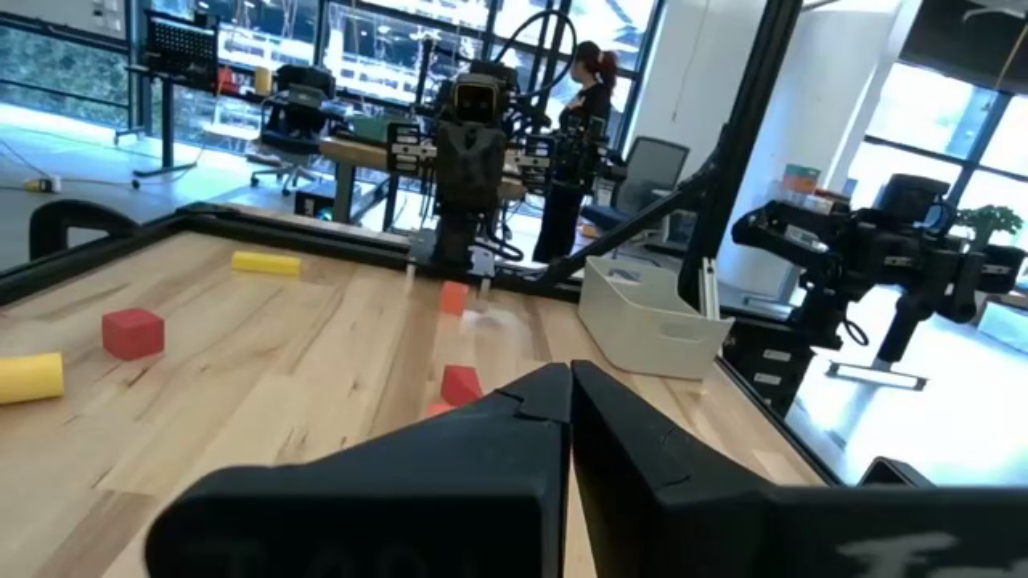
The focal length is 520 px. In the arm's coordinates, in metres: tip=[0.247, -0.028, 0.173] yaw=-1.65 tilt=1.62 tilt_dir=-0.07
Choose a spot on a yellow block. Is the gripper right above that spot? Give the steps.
Yellow block: at (29, 374)
Spot straight below the gripper: below the image
Gap right in the image ≈ -0.294 m
Gap up in the image ≈ 0.201 m
Image right, in the arm's axes = (cos(yaw), sin(yaw)) = (cos(-1.65), sin(-1.65)) = (-0.079, -0.997)
Image up, in the arm's axes = (-sin(yaw), cos(yaw)) = (0.997, -0.079)
Move = gap right × image right + gap up × image up = -0.294 × (-0.079, -0.997) + 0.201 × (0.997, -0.079) = (0.224, 0.277) m
Target = tip + move = (0.247, -0.028) + (0.224, 0.277) = (0.471, 0.249) m
Length of the move = √(0.224² + 0.277²) = 0.356 m
Lined up (within 0.02 m)? 0.356 ≥ 0.02, so no
